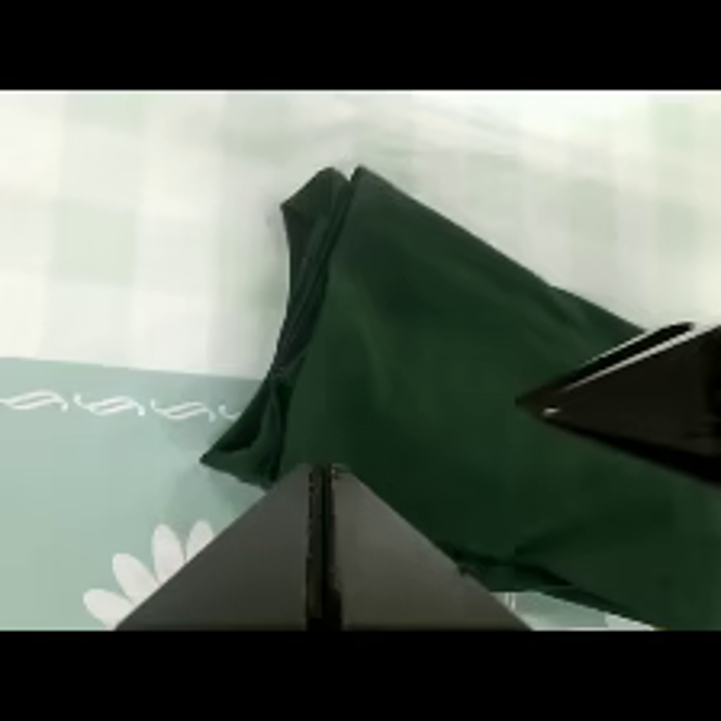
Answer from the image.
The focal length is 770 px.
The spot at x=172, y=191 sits 0.384m from the camera.
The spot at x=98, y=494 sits 0.349m from the camera.
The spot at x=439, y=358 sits 0.435m from the camera.
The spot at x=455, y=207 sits 0.457m from the camera.
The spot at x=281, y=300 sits 0.401m from the camera.
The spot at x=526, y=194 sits 0.481m from the camera.
